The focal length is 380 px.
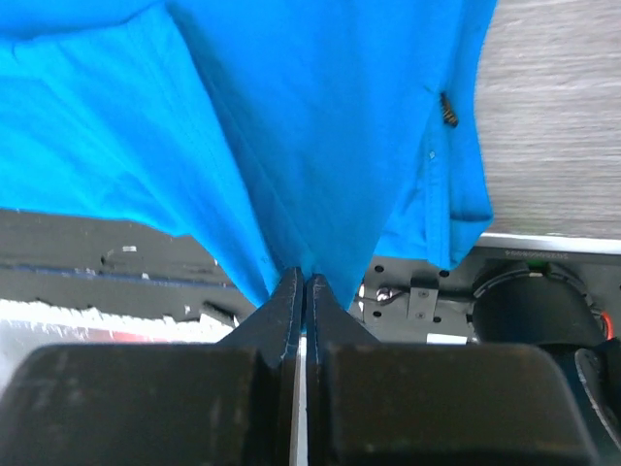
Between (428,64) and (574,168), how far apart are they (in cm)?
9.7

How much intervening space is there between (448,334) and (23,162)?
323mm

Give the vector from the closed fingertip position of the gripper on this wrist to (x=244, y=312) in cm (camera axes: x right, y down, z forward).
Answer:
(-5.2, 4.6, 15.7)

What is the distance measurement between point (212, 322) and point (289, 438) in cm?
26.6

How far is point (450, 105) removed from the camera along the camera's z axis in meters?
0.183

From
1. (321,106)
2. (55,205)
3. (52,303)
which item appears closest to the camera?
(321,106)

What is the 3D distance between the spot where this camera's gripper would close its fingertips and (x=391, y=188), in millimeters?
81

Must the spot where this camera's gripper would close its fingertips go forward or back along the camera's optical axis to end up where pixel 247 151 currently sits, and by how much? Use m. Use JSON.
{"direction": "forward", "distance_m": 0.060}

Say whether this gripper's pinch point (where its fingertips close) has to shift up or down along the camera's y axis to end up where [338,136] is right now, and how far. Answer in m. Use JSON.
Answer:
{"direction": "up", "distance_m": 0.068}

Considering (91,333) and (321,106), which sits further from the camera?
(91,333)

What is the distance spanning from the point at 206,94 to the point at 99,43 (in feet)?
0.209

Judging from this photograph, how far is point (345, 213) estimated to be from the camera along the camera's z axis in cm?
20.8

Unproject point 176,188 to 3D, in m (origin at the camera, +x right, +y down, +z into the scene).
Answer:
(-0.082, -0.026, 0.229)

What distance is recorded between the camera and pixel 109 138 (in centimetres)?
22.3

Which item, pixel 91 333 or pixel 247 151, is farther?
pixel 91 333

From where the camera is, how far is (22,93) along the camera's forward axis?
0.233 m

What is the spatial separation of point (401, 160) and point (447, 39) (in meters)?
0.058

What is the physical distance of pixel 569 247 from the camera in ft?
0.720

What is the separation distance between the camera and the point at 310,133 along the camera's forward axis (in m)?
0.202

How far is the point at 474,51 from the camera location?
0.563 ft

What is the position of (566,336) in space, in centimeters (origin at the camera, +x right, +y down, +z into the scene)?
(11.8, 4.8, 17.5)

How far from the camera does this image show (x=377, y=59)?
7.02 inches

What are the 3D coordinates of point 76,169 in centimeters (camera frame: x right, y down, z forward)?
(-16.1, -4.3, 25.7)

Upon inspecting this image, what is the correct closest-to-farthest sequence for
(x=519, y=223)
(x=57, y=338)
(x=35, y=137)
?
(x=519, y=223) < (x=35, y=137) < (x=57, y=338)

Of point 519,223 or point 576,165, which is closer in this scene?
point 576,165

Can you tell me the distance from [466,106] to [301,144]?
8.5 cm

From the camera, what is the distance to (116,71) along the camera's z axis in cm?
20.6
